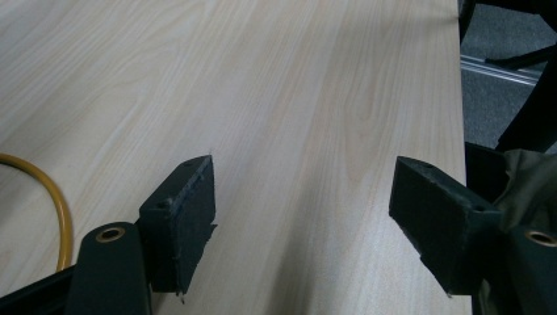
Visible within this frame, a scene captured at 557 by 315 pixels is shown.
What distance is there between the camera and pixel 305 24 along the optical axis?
25.9 centimetres

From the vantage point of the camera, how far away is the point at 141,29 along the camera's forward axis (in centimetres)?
24.6

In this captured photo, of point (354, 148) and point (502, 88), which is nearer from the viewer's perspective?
point (354, 148)

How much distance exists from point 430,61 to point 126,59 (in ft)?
0.820

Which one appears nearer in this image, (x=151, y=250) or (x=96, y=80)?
(x=151, y=250)

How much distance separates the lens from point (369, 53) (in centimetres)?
24.2

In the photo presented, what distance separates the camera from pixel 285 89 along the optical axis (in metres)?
0.216

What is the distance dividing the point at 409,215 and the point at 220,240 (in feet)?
0.339

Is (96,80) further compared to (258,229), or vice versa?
(96,80)

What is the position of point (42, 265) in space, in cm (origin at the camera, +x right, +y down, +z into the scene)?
(-12.2, 5.6, 14.7)

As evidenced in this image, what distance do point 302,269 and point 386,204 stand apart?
2.55 inches

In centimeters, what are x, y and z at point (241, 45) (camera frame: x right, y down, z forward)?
(-3.2, -9.5, 24.0)

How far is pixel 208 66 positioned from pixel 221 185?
10.6 cm

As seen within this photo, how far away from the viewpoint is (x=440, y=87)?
0.225 m

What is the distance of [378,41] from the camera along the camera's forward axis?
0.250m

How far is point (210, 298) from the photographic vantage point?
14.3cm

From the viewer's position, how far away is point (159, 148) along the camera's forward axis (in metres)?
0.185

